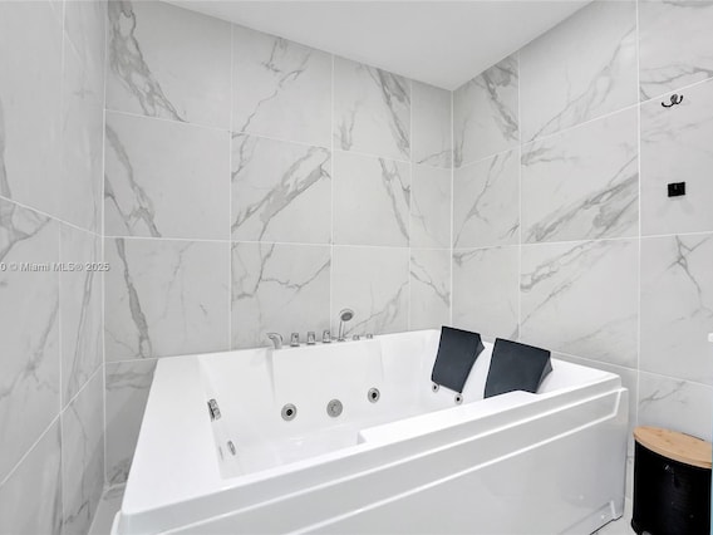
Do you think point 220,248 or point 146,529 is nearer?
point 146,529

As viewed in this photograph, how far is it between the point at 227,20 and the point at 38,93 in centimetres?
133

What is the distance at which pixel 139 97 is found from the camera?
166cm

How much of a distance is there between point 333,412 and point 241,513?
1279mm

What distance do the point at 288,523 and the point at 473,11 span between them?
2.29 m

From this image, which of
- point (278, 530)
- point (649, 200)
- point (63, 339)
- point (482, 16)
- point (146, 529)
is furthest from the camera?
point (482, 16)

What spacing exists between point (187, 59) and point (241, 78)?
0.89 feet

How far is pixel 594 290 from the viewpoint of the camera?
1.74m

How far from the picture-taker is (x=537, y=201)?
6.58 ft

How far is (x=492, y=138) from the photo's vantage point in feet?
7.50

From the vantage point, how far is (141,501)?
0.64m

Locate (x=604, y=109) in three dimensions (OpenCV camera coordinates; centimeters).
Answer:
(122, -77, 170)

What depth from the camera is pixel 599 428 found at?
1.34 metres

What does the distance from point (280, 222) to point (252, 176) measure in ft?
0.98

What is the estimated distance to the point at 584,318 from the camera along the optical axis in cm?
178

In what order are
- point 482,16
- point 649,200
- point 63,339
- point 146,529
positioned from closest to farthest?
point 146,529 → point 63,339 → point 649,200 → point 482,16

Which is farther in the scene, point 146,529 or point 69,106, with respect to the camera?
point 69,106

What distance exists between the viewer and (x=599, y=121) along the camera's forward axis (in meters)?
1.72

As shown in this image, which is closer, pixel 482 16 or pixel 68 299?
pixel 68 299

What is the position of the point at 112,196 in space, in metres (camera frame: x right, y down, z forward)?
(-1.18, -0.34, 1.62)

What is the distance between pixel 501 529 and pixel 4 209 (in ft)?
5.13

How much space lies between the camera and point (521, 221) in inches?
82.6

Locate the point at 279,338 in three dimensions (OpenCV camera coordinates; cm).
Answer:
(-42, 39, 184)
